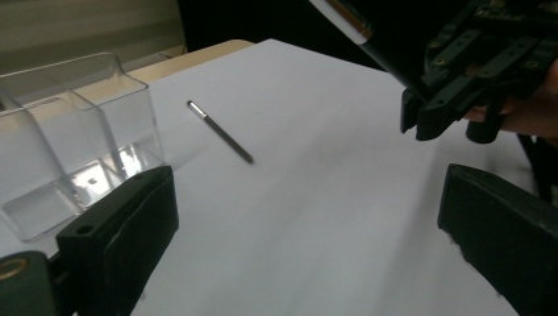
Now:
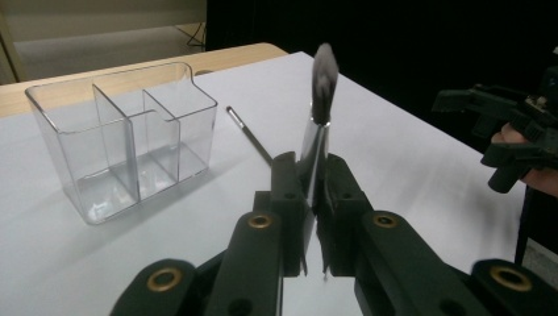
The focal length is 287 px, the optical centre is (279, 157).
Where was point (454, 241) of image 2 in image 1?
hidden
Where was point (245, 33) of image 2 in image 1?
hidden
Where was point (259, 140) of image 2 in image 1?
[224, 127]
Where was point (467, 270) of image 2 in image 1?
hidden
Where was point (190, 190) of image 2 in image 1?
hidden
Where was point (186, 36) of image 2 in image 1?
hidden
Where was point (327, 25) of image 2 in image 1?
[302, 15]
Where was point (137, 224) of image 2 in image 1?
hidden
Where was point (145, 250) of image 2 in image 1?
hidden
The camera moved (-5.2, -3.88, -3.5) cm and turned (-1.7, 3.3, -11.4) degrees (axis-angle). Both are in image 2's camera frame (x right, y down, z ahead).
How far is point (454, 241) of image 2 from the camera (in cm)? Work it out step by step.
In image 1: hidden, so can't triangulate
Depth by eye ~ 33.2 cm
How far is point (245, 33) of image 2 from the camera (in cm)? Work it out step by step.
In image 1: hidden, so can't triangulate
Depth by eye ~ 148.6 cm
